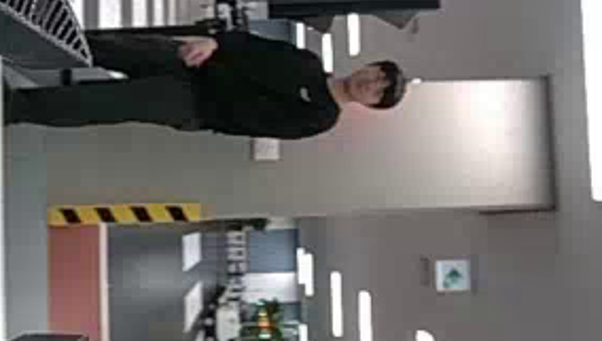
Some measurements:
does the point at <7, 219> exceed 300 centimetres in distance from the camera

Nope.

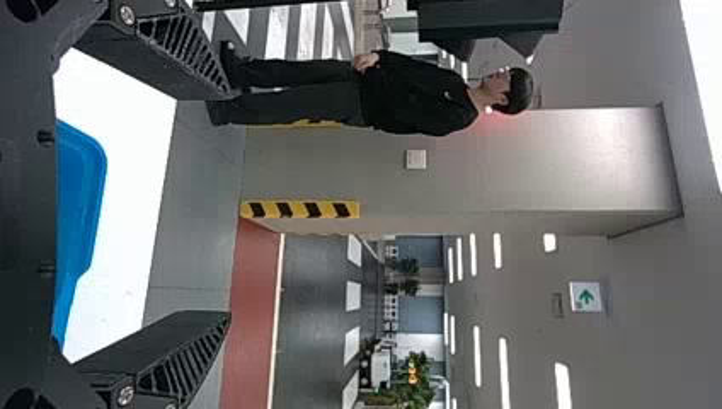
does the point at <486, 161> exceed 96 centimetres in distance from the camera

Yep.

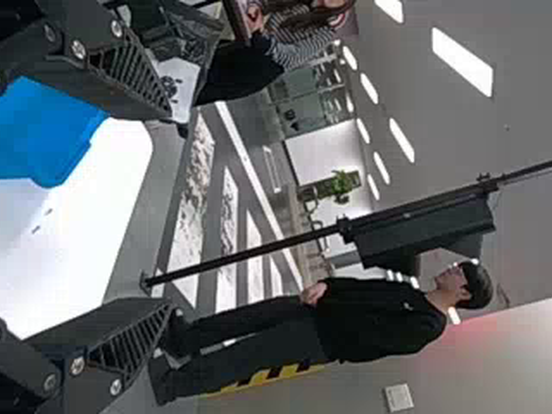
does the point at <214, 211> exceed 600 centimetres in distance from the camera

Nope.

